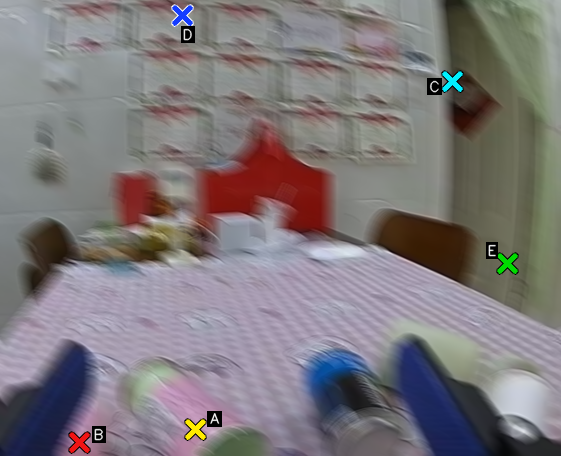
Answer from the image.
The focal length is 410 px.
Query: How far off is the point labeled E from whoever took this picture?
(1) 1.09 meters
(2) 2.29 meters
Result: 2
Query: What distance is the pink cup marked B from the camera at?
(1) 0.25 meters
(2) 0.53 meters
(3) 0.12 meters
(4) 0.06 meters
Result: 1
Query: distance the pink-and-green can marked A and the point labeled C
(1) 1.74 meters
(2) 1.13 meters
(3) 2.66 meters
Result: 3
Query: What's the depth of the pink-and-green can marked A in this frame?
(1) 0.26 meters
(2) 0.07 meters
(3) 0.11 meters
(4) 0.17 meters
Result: 1
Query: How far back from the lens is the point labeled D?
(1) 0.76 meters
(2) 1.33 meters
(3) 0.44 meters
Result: 2
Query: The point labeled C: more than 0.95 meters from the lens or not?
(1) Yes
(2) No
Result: 1
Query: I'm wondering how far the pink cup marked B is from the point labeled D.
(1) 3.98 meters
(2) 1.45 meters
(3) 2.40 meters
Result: 2
